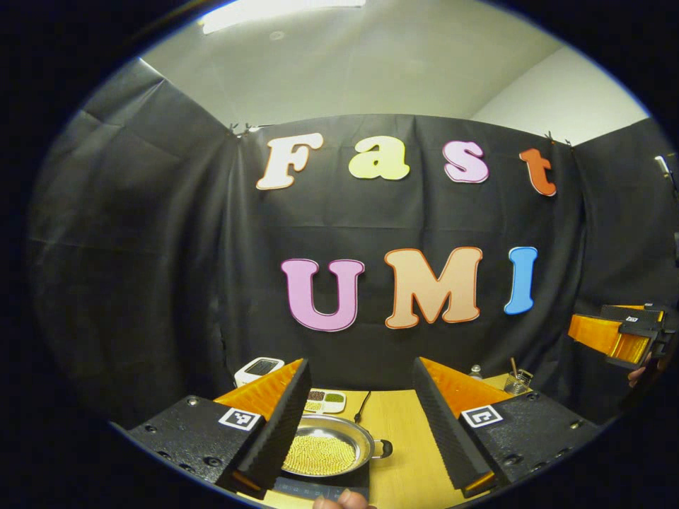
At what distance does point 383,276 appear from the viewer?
2.377ft

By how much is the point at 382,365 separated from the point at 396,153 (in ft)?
2.930

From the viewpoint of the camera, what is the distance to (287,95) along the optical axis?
1459 mm

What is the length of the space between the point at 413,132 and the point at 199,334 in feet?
4.061

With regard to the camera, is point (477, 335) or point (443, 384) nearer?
point (443, 384)

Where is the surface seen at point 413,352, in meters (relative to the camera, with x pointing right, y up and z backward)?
(0.251, -0.389, -0.689)

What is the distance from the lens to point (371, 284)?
0.729 m

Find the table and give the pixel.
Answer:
(413, 452)

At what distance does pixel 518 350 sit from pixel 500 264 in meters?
0.426

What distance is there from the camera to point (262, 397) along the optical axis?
8.1 centimetres

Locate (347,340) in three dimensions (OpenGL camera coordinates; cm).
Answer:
(2.3, -33.5, -72.7)

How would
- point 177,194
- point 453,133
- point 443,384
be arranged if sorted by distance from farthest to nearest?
1. point 453,133
2. point 177,194
3. point 443,384

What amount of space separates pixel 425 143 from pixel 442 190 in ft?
0.802

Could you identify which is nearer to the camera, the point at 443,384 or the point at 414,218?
the point at 443,384

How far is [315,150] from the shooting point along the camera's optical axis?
84.8 centimetres

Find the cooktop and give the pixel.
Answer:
(325, 488)

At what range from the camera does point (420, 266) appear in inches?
27.48

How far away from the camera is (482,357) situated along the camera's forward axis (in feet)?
2.129

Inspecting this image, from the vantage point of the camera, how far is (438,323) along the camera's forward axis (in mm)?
682
